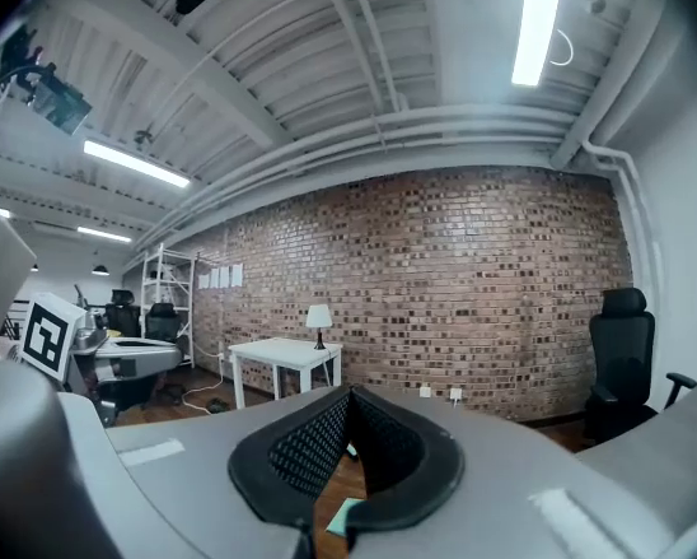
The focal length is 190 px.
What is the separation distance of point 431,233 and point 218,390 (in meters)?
2.96

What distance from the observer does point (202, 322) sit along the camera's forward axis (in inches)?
98.68

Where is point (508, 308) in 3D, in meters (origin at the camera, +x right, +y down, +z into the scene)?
(1.264, 0.213, 1.236)

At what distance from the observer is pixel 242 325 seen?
2170 millimetres

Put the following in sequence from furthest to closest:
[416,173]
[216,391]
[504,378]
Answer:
1. [216,391]
2. [416,173]
3. [504,378]

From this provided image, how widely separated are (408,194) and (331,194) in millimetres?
797

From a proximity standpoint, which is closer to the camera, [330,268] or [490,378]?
[490,378]

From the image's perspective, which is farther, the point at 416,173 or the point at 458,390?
the point at 416,173

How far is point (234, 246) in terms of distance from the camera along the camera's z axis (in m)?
2.40

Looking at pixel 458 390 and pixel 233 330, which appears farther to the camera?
pixel 233 330

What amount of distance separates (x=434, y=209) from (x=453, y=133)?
0.79 m

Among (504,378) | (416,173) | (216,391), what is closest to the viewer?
(504,378)

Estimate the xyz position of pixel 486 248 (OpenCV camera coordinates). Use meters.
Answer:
(1.123, -0.266, 1.358)

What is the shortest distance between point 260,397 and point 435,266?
2.31 metres

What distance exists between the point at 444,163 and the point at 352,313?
65.39 inches

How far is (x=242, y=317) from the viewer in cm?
218.2

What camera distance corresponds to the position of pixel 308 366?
115.9cm

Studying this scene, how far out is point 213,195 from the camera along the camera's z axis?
7.202 feet

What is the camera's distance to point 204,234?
2.78 metres

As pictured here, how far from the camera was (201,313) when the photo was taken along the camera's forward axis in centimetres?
254.3

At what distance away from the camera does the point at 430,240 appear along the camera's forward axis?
1534 millimetres

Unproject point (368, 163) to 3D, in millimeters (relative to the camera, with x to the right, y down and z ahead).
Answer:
(197, -1204, 1834)

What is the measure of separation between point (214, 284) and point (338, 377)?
2.23 meters
